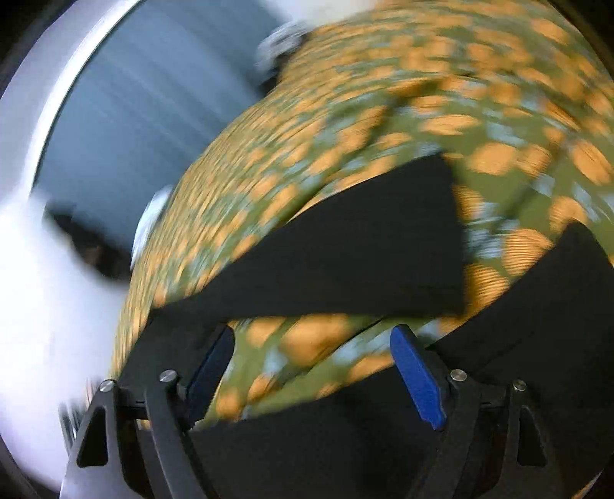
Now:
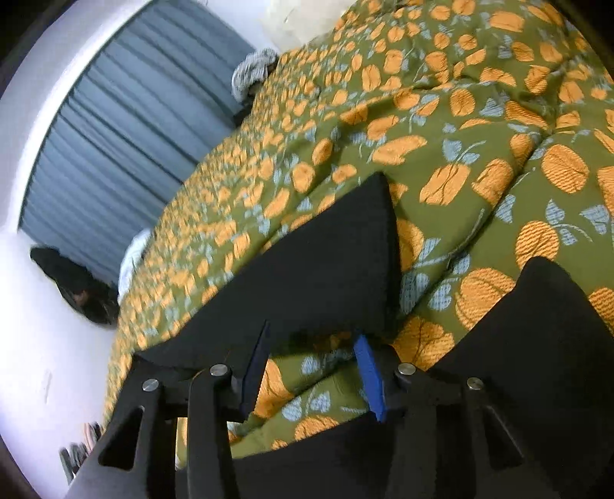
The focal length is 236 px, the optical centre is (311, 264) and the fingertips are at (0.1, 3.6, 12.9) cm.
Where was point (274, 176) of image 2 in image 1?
[318, 136]
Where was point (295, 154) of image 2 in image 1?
[342, 117]
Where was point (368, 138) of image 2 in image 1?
[417, 111]
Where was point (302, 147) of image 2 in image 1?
[350, 112]
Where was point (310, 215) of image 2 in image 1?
[363, 176]
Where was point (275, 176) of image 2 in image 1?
[320, 136]
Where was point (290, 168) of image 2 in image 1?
[337, 130]
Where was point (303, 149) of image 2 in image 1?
[352, 113]
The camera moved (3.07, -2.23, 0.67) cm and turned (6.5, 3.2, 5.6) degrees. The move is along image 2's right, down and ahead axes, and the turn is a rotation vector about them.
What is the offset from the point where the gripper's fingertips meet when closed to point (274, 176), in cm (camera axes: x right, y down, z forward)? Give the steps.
Same point in image 1: (318, 136)
Lens distortion: too large to triangulate
Depth: about 31.0 cm
Right of the camera: about -5.1 cm
Down from the camera: about -12.3 cm
Offset = (right, down, depth) - fingertips = (-5.1, -12.3, 31.0) - (0.1, 3.6, 12.9) = (-5.2, -15.9, 18.1) cm
Between the fingers? no
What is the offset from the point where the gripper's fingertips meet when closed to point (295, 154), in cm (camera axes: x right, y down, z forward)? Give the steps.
Same point in image 1: (342, 117)
Lens distortion: too large to triangulate
Depth: about 27.4 cm
Right of the camera: about -2.0 cm
Down from the camera: about -13.9 cm
Offset = (right, down, depth) - fingertips = (-2.0, -13.9, 27.4) - (0.1, 3.6, 12.9) = (-2.1, -17.5, 14.5) cm
Between the fingers? no
